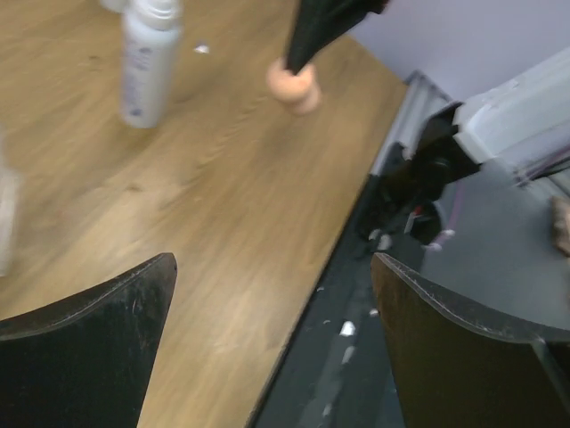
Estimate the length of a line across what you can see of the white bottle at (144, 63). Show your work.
Actual size ≈ 4.3 cm
Opposite edges: (123, 63), (173, 64)
Size in pixels = √((173 − 123)² + (64 − 63)²) = 50 px
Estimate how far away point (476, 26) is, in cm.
57.1
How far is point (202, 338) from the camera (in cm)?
32.7
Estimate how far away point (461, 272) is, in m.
0.523
